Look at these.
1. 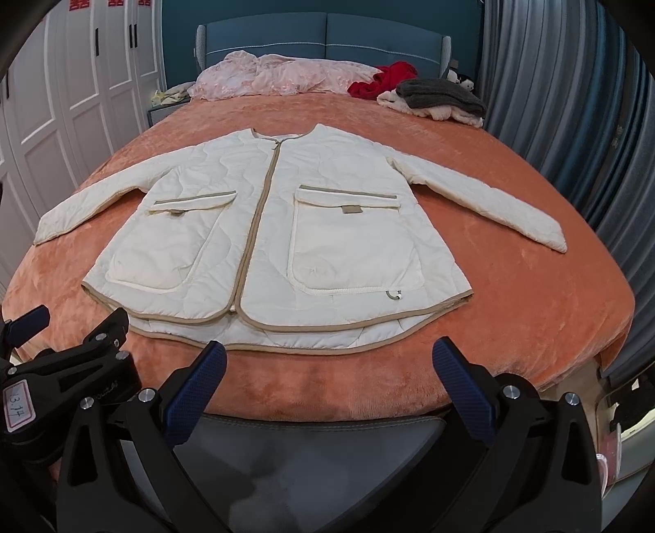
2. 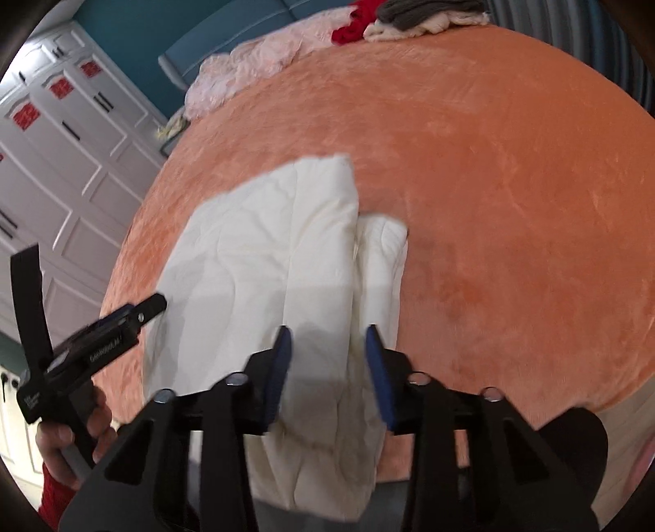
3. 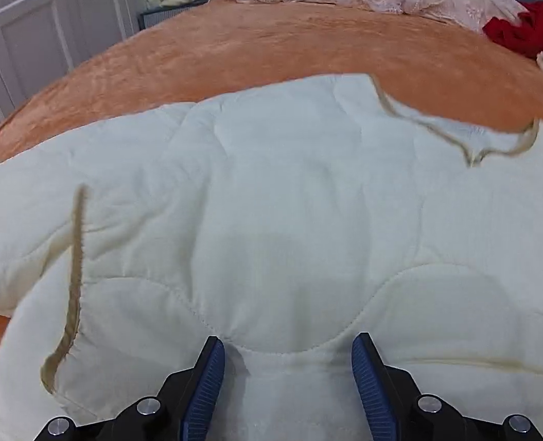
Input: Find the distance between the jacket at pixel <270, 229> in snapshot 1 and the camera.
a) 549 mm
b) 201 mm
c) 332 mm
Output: c
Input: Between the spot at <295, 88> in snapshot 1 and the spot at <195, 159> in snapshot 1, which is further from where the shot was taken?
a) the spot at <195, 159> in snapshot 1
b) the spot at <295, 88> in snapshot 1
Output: b
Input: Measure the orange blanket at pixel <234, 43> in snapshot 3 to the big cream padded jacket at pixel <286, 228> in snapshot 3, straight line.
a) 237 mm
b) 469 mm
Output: b
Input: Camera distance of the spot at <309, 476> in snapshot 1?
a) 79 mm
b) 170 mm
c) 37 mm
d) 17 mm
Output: b
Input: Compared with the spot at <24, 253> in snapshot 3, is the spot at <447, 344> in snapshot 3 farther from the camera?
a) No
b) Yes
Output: a
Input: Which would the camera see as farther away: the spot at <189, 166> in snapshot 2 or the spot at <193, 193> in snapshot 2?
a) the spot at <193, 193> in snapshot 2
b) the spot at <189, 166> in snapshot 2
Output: b
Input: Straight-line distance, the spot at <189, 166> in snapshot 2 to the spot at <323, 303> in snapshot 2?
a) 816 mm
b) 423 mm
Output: a
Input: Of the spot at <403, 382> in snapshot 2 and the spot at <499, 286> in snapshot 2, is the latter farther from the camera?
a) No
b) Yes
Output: b
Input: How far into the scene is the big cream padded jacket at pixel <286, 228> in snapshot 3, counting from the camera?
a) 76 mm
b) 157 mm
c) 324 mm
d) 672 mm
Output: b
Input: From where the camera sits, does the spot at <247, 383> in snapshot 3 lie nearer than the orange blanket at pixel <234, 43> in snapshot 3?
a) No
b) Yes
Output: b
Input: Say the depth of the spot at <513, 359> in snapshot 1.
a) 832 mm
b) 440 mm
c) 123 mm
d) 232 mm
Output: d
